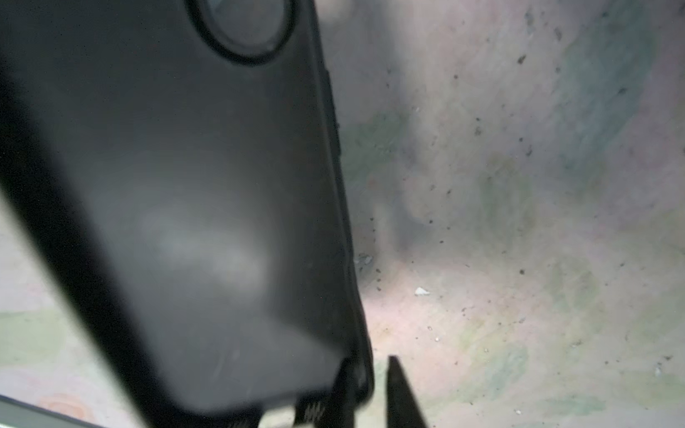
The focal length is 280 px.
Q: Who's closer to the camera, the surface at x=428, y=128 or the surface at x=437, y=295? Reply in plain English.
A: The surface at x=428, y=128 is in front.
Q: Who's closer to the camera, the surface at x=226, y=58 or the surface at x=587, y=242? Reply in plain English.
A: The surface at x=226, y=58 is in front.
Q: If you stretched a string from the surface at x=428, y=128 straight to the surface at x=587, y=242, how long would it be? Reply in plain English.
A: Looks like 9 cm.
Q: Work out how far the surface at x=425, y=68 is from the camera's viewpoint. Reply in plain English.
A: I'd estimate 9 cm.
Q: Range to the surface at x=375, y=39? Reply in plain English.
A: Roughly 8 cm.
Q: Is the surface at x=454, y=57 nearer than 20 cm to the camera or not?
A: yes
